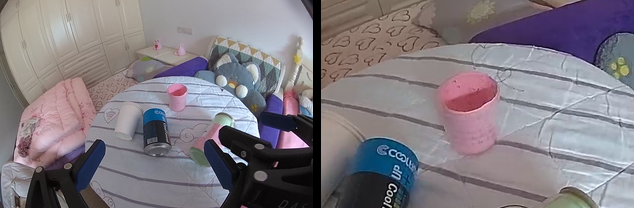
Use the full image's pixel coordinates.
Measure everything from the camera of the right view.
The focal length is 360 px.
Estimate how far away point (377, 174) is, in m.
0.319
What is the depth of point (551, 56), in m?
0.480
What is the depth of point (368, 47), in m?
1.480
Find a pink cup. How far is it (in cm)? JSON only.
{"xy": [469, 114], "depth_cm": 34.7}
